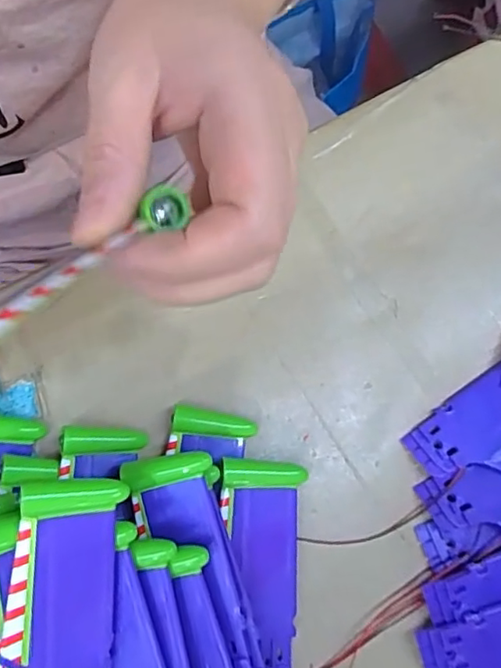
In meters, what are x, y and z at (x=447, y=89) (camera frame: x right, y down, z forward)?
(0.106, -0.134, 0.323)

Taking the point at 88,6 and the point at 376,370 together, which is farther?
the point at 376,370

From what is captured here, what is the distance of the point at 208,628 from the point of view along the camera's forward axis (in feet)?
0.740

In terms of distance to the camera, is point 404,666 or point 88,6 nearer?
point 88,6

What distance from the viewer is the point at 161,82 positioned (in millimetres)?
159

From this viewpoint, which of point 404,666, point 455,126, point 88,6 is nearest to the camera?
point 88,6

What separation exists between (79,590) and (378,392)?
15.6cm

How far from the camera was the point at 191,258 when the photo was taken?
0.145m

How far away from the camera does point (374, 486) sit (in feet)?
0.897

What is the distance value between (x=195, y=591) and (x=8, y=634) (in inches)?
2.68

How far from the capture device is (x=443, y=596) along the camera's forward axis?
0.256m

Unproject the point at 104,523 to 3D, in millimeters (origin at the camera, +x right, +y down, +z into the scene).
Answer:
(-54, 68, 208)

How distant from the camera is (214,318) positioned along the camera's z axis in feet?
0.911

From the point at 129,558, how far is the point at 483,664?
153 millimetres

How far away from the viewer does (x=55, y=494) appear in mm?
197

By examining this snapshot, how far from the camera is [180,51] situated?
154 millimetres

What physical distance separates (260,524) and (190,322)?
9.5cm

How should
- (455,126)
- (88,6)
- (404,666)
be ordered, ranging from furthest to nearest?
(455,126), (404,666), (88,6)

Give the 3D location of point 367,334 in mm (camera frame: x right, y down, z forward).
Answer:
(55, -1, 287)

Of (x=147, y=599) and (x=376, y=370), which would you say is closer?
(x=147, y=599)

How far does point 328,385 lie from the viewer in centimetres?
27.8

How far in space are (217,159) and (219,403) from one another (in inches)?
5.72

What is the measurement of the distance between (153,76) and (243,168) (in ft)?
0.143
